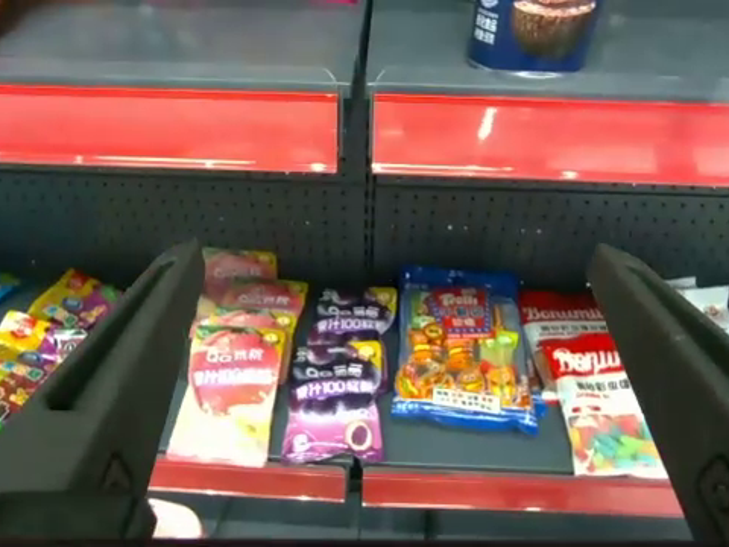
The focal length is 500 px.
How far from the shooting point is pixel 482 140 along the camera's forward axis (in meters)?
0.253

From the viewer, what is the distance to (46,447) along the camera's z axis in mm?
70

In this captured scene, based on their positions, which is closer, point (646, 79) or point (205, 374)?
point (646, 79)

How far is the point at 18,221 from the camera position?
708 mm

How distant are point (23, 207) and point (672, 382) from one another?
81.5 cm

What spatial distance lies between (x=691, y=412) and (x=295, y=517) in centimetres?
56.1

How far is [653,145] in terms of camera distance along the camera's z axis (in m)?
0.251

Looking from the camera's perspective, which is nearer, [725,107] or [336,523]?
[725,107]

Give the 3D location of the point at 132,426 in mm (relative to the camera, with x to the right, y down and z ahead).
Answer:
(-41, 27, 86)

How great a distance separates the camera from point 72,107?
0.261 meters

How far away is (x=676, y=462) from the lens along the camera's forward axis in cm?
9.3

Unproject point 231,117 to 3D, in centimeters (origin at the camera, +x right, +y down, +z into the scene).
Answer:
(-6.9, -8.0, 25.6)

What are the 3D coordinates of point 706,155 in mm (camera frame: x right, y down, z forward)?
(174, -60, 252)

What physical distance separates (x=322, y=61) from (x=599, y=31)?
0.614 feet

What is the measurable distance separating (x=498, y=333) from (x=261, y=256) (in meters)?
0.344

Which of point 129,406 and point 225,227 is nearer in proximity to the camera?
point 129,406

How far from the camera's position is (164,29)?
13.09 inches

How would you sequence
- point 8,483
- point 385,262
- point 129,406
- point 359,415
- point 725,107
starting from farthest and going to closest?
point 385,262
point 359,415
point 725,107
point 129,406
point 8,483

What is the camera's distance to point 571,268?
701 mm

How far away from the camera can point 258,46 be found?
0.297m

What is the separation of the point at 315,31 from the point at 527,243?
0.453 meters

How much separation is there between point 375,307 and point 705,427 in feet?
1.931

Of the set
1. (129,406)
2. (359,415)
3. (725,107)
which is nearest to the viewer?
(129,406)
